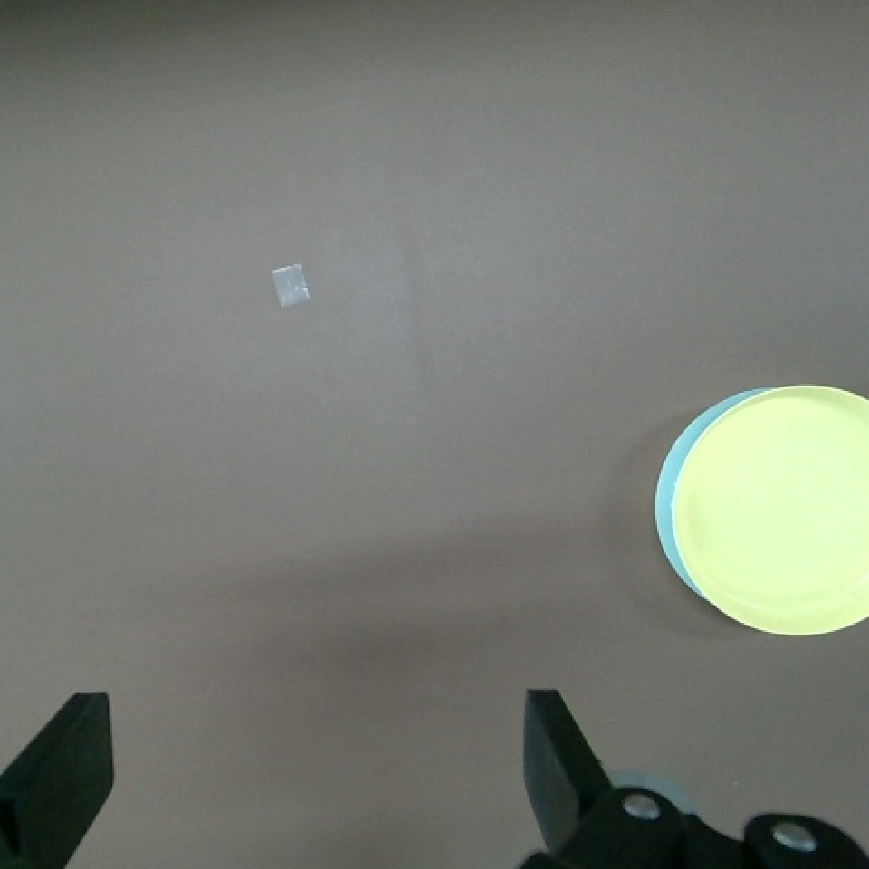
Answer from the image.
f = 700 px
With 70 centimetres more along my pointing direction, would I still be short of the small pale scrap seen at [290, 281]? No
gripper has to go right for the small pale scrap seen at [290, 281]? No
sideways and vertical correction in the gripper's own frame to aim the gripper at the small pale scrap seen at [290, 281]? 4.6 centimetres left, then 15.3 centimetres up
